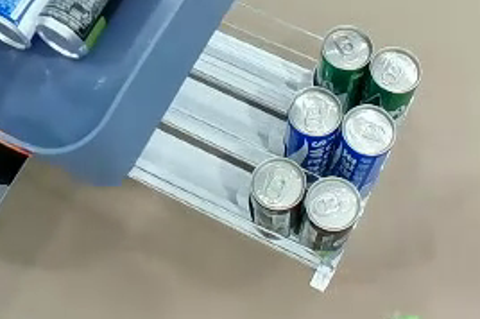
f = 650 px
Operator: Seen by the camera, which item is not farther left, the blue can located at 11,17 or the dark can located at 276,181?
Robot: The dark can.
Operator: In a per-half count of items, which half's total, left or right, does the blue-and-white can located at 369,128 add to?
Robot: Right.
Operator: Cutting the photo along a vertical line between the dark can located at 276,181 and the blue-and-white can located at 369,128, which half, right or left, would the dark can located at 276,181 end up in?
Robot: Left.
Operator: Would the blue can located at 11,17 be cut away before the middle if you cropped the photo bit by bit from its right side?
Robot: No.
